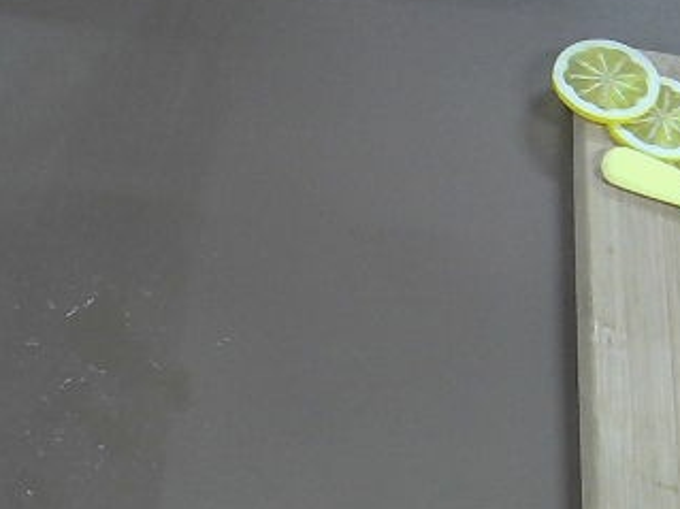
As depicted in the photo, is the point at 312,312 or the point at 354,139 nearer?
the point at 312,312

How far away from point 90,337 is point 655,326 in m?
0.276

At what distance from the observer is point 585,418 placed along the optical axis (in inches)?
18.54

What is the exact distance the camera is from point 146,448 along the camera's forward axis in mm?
441

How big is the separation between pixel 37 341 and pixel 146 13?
0.673 ft

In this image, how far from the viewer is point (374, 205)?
52.2cm

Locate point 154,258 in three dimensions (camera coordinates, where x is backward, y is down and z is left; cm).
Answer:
(-48.8, 0.2, 9.2)

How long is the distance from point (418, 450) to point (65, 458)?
0.535ft

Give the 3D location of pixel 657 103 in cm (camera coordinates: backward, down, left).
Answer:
(-55.2, -8.2, -17.2)

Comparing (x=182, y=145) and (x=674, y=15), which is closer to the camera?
(x=182, y=145)

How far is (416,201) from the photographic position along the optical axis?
1.731 feet

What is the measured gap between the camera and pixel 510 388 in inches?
19.03

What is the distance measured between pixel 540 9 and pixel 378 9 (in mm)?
99

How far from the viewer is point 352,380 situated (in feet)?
1.552

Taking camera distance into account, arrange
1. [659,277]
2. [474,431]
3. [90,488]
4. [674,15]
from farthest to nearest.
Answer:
[674,15] → [659,277] → [474,431] → [90,488]

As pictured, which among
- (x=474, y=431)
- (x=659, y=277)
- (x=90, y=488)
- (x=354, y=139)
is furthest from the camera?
(x=354, y=139)

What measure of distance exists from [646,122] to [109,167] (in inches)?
11.27

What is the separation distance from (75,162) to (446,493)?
249 mm

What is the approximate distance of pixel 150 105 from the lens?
1.740 ft

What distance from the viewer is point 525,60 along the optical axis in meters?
0.585

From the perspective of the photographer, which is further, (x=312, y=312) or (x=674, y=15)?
(x=674, y=15)

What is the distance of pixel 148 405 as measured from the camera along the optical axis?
450 millimetres

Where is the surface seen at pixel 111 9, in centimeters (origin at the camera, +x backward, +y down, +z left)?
(-55.7, -13.6, 12.7)
